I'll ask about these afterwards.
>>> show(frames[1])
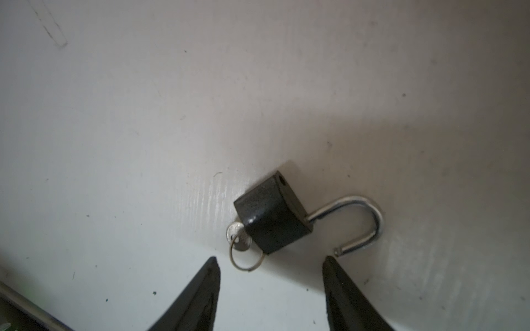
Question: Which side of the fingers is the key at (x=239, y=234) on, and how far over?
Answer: Left: 1.8cm.

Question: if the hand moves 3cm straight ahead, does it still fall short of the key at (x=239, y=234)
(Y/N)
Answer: N.

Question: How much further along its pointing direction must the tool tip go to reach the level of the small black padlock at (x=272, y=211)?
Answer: 0.6cm.

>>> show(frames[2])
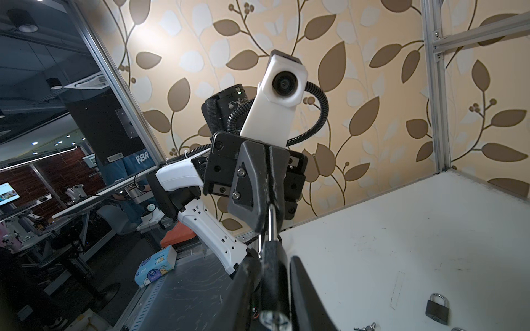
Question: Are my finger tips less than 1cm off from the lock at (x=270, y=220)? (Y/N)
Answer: N.

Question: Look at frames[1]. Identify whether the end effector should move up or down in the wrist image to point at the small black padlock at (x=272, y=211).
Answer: Up.

